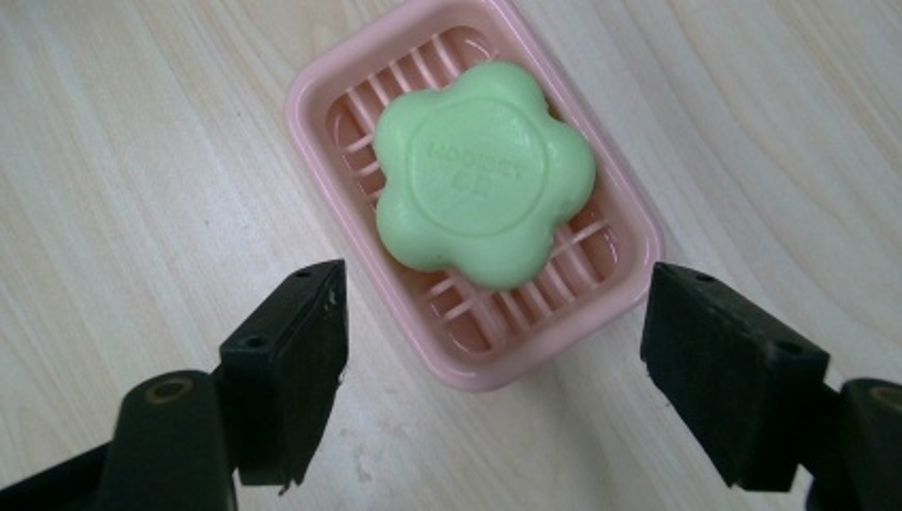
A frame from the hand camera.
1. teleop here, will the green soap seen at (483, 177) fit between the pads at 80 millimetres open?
yes
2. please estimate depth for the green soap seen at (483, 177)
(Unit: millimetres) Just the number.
125
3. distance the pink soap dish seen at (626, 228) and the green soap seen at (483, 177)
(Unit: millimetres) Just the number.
51
